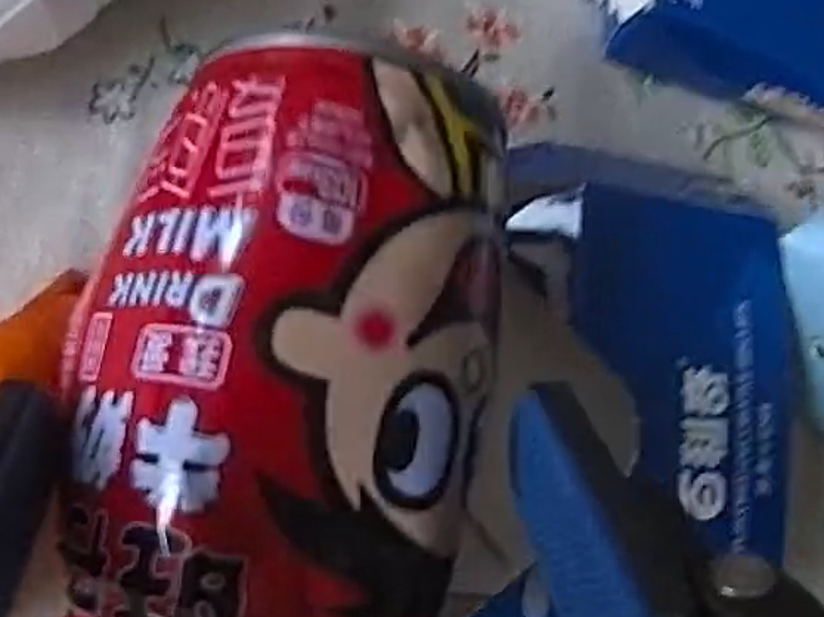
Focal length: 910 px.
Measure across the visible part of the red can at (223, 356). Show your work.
Real size ≈ 5.4 cm
Edges: (72, 323), (482, 413)
Size in pixels = √((482 − 72)² + (413 − 323)²) = 420 px
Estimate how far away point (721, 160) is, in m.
0.186
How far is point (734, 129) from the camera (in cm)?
19.0
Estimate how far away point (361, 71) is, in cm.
11.7
